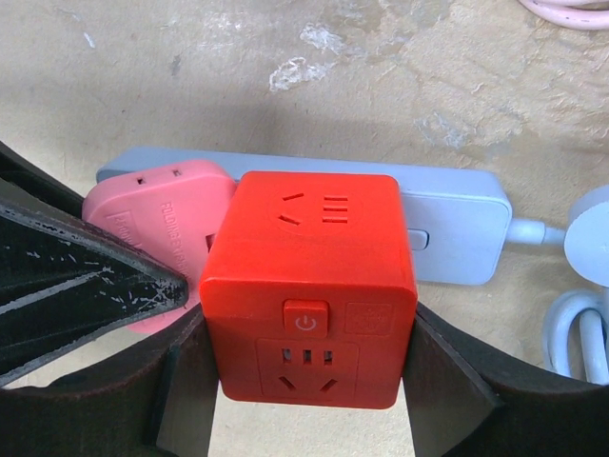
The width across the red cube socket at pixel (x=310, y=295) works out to 5.7 cm.
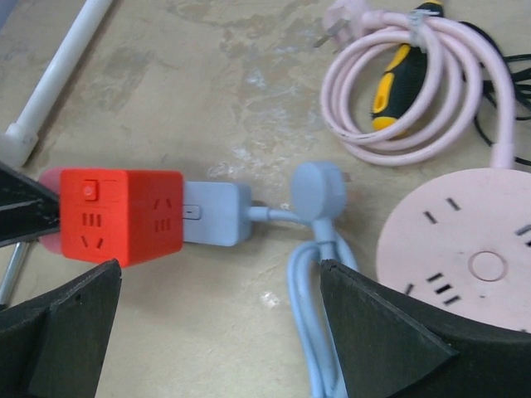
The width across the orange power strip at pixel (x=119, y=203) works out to 5.5 cm.
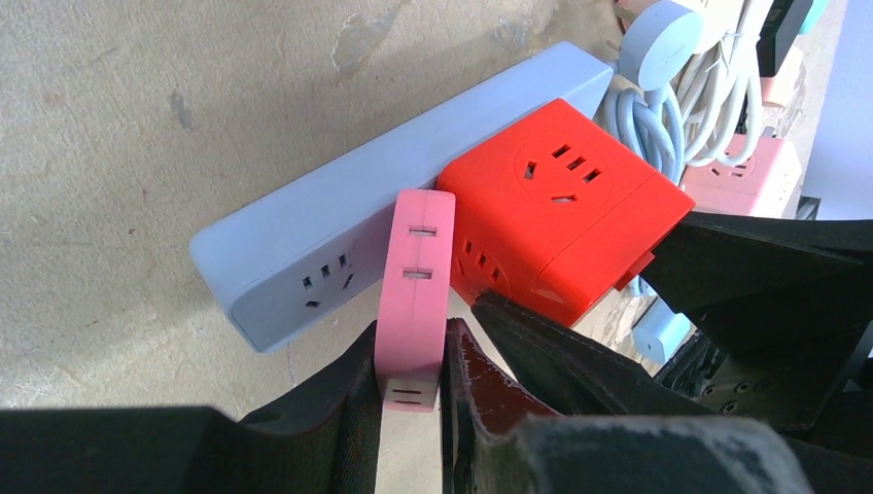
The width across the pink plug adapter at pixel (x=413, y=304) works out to 1.6 cm.
